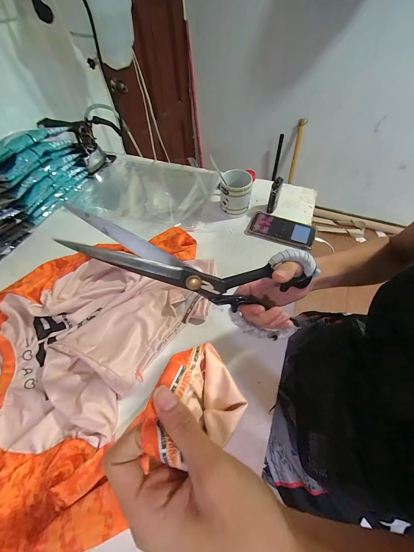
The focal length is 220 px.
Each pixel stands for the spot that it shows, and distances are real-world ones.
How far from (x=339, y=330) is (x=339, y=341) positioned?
3.0cm

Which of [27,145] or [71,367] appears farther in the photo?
[27,145]

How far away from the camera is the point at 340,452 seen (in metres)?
0.314

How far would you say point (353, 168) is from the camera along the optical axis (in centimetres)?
159.8

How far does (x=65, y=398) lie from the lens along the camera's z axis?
37.6 cm

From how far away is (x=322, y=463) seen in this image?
0.321 meters

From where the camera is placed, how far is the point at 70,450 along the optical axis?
0.336 meters

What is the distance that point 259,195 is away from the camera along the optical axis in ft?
2.151

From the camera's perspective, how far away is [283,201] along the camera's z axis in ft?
2.295

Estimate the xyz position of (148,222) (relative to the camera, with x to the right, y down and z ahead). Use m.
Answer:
(-0.161, -0.146, 0.612)

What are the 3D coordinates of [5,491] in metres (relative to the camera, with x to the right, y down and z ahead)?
(-0.284, 0.303, 0.315)

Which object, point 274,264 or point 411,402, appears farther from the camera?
point 411,402

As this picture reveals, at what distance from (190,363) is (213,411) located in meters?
0.040

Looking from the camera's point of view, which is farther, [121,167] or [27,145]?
[121,167]

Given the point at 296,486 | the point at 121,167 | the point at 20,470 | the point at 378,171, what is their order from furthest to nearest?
the point at 378,171 > the point at 121,167 > the point at 296,486 > the point at 20,470

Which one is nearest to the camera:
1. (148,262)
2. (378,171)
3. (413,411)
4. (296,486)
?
(148,262)

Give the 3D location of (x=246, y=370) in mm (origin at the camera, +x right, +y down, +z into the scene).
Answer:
(71, 171, 403)

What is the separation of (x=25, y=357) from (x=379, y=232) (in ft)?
6.836

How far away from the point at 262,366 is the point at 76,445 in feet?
1.047

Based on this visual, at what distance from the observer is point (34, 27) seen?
0.578 meters

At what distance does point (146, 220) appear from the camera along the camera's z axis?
61.2 centimetres

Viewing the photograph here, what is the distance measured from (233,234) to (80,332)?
0.417m

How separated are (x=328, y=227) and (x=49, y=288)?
1.812 metres
